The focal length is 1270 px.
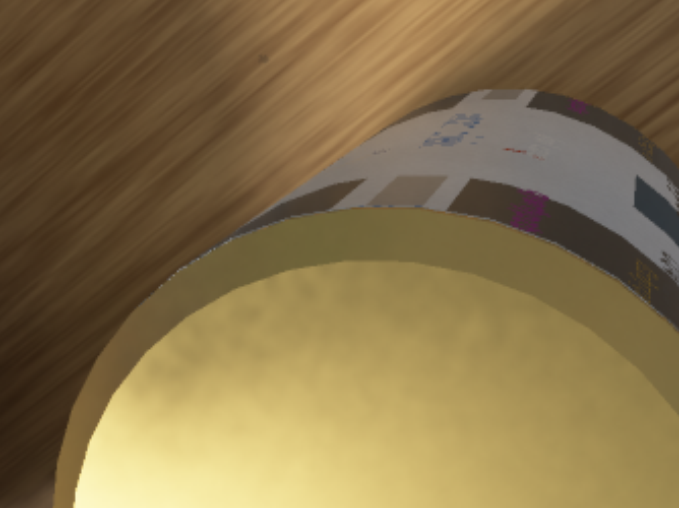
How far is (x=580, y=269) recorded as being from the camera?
0.377ft

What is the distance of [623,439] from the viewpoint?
0.375 feet

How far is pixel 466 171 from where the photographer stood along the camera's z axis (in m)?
0.138

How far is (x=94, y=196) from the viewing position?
242 millimetres

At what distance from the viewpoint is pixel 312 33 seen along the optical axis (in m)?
0.225

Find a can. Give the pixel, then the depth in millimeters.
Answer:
(434, 441), 119 millimeters

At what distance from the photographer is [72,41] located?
23.6cm
